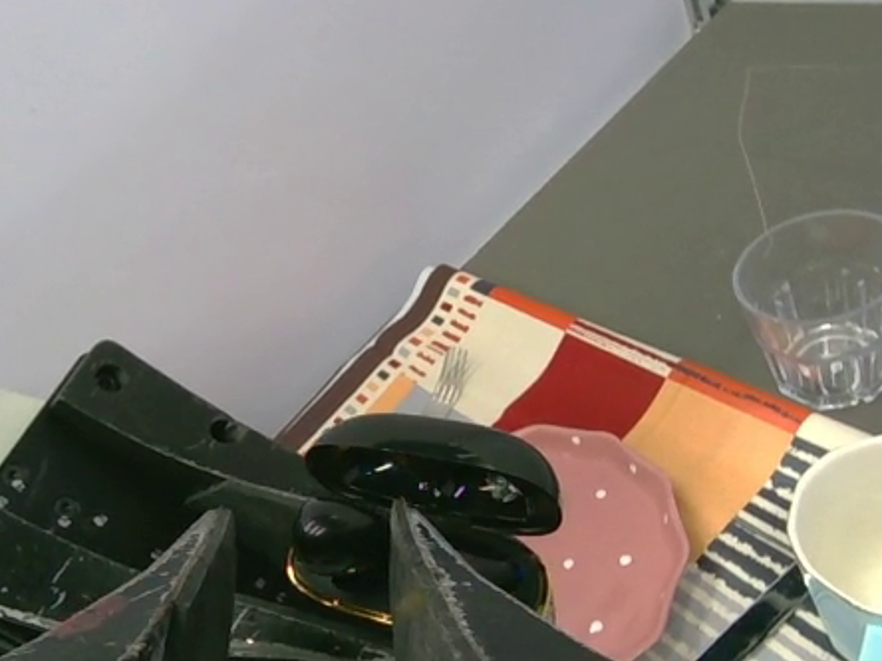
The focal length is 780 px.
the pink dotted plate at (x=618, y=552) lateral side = right
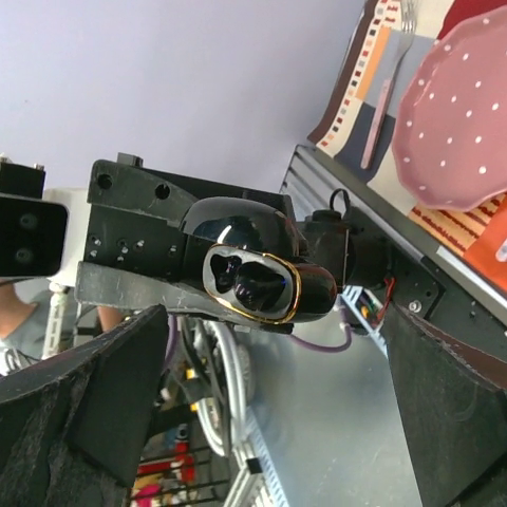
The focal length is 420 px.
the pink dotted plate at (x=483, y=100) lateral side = right
